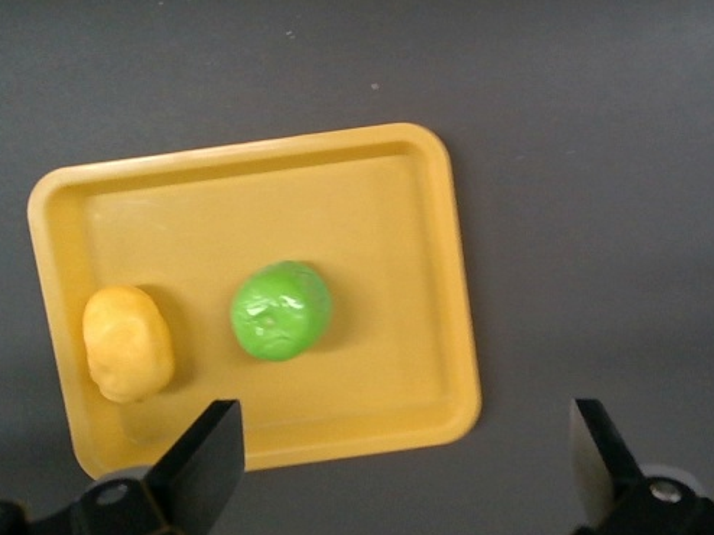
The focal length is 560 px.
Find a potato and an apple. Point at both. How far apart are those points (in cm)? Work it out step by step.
Potato: pixel (127, 343), depth ≈ 40.7 cm
Apple: pixel (279, 308), depth ≈ 40.4 cm
Difference across the image ≈ 11.6 cm
Depth difference = 40.7 − 40.4 = 0.3 cm
Straight-line distance = √(difference across the image² + depth difference²) = √(11.6² + 0.3²) = 11.6 cm
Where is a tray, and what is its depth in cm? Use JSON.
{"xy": [399, 379], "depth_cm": 47.6}
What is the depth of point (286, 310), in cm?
40.5
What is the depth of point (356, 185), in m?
0.461
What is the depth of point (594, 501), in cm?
12.4
